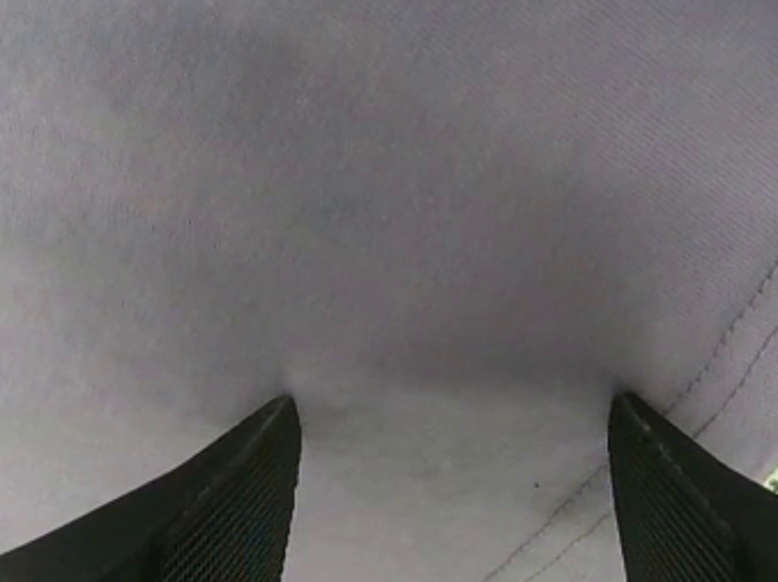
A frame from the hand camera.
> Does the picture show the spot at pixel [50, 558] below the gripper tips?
yes
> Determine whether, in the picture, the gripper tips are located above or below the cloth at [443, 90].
below
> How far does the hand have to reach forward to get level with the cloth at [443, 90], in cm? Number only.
1.7
